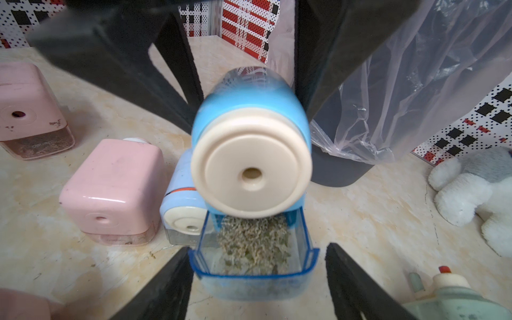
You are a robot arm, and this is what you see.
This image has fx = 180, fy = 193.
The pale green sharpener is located 189 millimetres from the end effector's fingertips.
